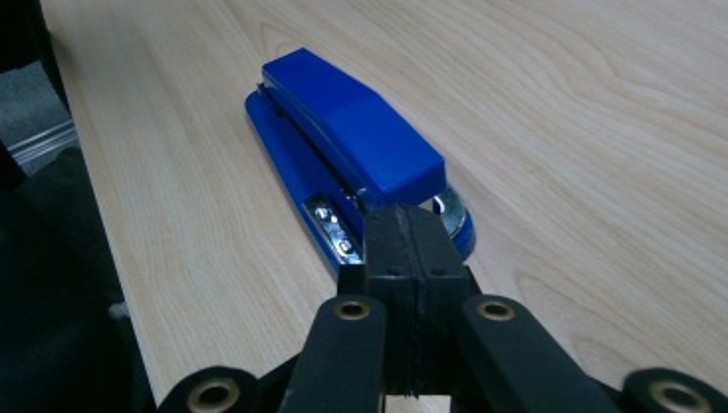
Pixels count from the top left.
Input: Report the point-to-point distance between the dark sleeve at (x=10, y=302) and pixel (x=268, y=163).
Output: 0.129 m
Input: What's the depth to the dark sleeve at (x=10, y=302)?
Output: 0.188 m
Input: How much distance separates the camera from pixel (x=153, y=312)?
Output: 0.168 m
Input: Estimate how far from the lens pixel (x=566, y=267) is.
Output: 0.160 m
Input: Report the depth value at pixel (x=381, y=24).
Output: 0.266 m
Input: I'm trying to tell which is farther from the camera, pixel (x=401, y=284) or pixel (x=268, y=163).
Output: pixel (x=268, y=163)
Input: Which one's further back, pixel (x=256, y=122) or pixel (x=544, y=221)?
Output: pixel (x=256, y=122)
